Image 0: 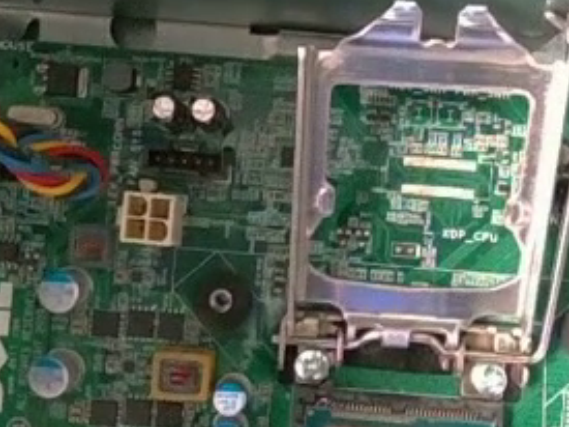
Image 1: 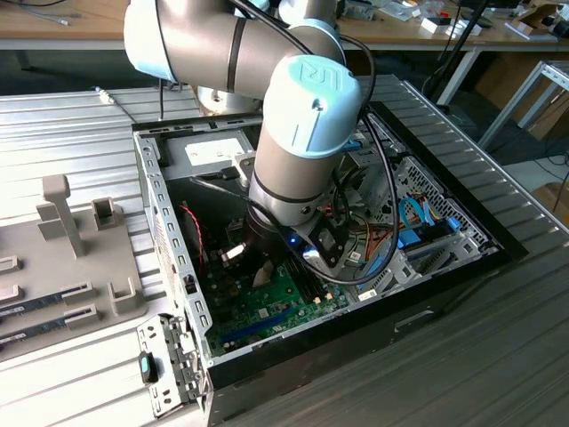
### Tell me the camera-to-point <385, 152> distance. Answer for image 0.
16.7 cm

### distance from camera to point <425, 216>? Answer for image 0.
16.6 cm

